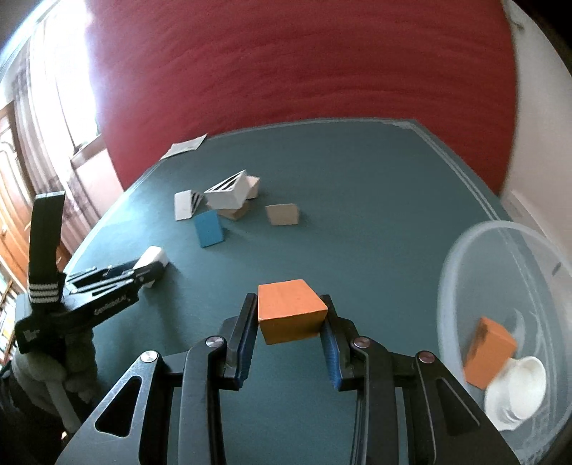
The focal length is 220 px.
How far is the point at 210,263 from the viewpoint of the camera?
237 millimetres

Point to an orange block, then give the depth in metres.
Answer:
(290,310), 0.102 metres

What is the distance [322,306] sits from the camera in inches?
4.01

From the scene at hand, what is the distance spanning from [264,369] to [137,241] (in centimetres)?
28.7

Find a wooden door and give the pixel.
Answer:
(11, 186)

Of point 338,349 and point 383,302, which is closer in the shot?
point 338,349

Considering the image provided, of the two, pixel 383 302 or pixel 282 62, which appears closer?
pixel 383 302

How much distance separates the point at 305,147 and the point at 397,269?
315 millimetres

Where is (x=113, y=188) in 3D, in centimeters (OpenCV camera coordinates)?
(-153.5, -47.7, 151.1)

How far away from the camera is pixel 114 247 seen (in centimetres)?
30.4

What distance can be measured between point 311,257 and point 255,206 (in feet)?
0.395

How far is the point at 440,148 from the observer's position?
340mm

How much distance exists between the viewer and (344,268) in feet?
0.653

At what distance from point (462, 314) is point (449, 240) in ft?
0.319

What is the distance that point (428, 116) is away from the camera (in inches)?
19.02

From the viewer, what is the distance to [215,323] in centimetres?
18.0

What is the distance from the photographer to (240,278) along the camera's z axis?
0.213 meters

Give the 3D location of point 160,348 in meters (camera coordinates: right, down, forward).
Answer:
(-0.116, 0.100, 0.166)

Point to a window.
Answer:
(61, 82)

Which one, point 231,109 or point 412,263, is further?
point 231,109

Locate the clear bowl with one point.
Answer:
[465,258]
